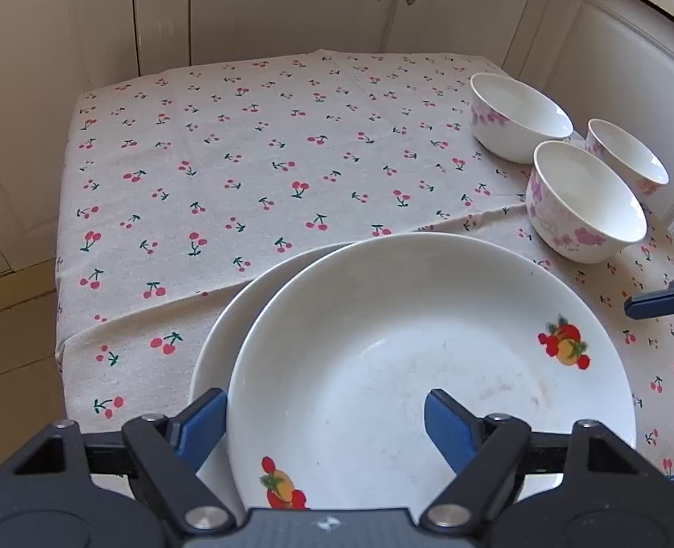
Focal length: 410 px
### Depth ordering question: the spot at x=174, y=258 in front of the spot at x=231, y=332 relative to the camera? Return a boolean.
false

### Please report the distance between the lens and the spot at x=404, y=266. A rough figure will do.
0.18 meters

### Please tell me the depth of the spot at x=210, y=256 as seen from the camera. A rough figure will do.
0.25 meters

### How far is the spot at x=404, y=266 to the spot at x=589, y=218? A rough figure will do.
0.24 meters

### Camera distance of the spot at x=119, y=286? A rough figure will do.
0.22 meters

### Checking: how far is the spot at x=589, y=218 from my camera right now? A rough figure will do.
0.32 meters

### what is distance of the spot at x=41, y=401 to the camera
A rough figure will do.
0.66 meters

